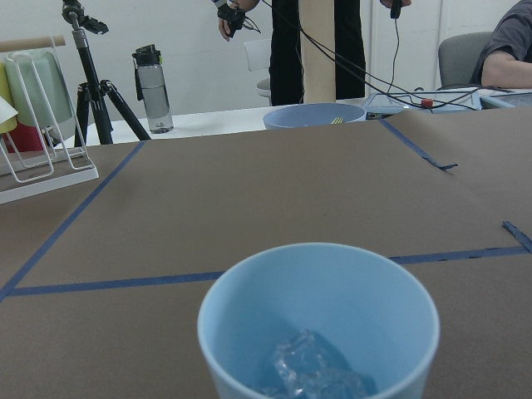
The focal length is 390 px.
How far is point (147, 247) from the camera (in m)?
0.340
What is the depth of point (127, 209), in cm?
41.3
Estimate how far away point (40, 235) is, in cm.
37.8
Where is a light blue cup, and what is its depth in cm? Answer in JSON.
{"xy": [344, 293], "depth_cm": 15.8}
